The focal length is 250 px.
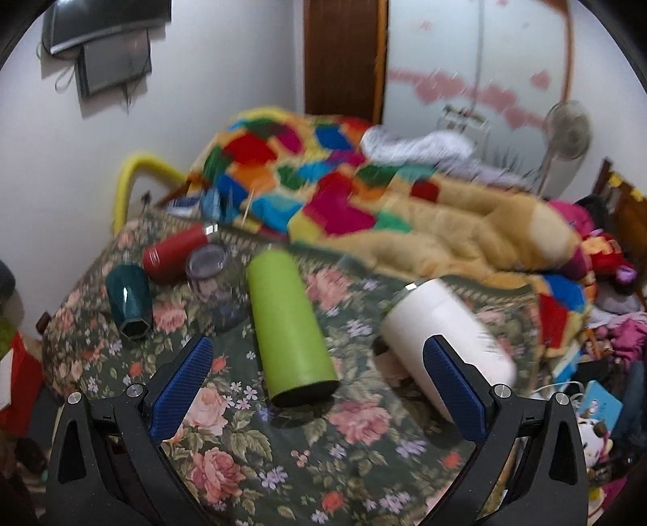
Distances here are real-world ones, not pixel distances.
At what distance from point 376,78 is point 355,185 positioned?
155.6 cm

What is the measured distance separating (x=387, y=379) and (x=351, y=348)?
0.179ft

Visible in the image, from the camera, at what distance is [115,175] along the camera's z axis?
929 millimetres

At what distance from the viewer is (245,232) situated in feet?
1.813

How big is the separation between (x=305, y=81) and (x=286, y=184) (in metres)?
2.387

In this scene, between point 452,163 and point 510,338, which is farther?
point 452,163

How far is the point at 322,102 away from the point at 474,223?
2570 millimetres

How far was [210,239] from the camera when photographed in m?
0.343

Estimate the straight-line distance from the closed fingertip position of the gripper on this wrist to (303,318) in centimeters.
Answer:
10.8

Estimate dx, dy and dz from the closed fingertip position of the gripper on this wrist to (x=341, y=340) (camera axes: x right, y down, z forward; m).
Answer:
(0.028, 0.047, 0.149)

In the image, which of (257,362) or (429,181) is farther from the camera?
(429,181)

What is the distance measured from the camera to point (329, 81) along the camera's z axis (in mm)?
2151

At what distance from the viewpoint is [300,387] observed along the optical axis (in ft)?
0.612

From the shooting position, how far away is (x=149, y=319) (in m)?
0.277

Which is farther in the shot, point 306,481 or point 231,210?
point 231,210

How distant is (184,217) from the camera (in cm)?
65.2

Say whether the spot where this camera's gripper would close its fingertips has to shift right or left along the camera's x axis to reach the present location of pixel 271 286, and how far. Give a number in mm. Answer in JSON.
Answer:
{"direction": "left", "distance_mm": 47}

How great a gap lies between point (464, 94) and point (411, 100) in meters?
0.443

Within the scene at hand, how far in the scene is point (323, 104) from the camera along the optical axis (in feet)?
7.809

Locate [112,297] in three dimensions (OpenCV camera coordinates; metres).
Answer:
(-0.272, 0.041, 0.252)

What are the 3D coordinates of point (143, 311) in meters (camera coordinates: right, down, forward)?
(-0.225, 0.057, 0.268)

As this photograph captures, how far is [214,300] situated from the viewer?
26.0 centimetres

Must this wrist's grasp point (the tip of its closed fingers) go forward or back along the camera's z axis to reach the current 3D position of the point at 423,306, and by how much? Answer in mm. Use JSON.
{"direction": "forward", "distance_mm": 80}

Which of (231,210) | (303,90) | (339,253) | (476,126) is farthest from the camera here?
(303,90)

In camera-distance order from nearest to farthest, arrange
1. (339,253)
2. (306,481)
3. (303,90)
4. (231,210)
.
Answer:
(306,481), (339,253), (231,210), (303,90)

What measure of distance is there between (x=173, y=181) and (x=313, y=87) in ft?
6.348

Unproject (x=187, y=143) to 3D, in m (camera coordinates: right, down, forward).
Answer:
(-0.844, -0.818, 1.345)
